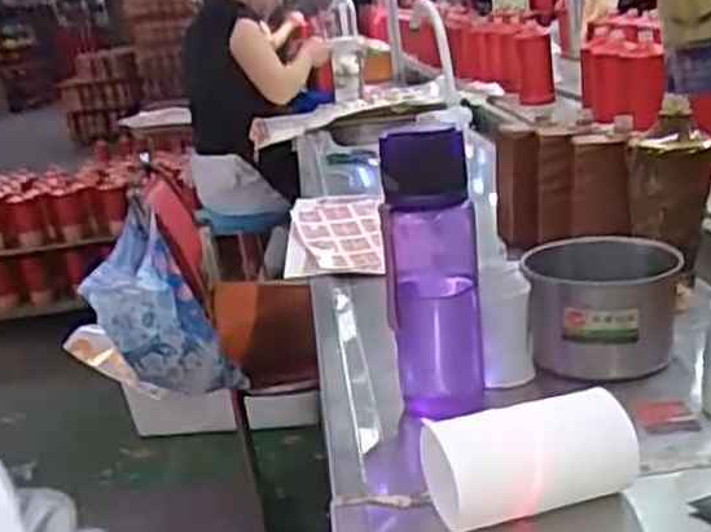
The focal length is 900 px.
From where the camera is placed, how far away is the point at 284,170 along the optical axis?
2563 millimetres

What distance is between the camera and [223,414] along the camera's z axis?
2.288 m

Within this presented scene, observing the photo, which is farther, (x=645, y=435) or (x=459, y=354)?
(x=459, y=354)

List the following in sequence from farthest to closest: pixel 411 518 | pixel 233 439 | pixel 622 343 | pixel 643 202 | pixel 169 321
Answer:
pixel 233 439 → pixel 169 321 → pixel 643 202 → pixel 622 343 → pixel 411 518

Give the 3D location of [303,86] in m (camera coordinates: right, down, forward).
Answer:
(-0.134, -0.482, 2.585)

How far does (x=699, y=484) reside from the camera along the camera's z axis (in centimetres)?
59.5

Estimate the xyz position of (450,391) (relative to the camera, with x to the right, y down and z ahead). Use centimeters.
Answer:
(8.2, 10.9, 76.8)

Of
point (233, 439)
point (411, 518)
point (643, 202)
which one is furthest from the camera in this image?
point (233, 439)

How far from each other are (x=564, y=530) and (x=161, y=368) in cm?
98.7

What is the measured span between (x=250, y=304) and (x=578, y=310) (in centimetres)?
97.5

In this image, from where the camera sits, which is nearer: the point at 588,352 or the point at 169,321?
the point at 588,352

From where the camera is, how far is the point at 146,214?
4.741ft

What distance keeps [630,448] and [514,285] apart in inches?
8.22

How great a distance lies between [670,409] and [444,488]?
0.790 feet

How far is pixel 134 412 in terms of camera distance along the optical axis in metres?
2.367

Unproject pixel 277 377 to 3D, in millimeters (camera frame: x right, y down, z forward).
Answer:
(-135, 200, 1599)

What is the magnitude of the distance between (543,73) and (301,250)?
1.700 meters

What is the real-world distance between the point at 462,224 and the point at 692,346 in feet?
0.862

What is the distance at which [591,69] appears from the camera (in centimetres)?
172.6

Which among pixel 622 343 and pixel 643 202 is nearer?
pixel 622 343

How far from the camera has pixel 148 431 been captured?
2376 millimetres

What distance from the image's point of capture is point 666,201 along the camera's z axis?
3.074 feet

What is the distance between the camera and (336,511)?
0.602 meters
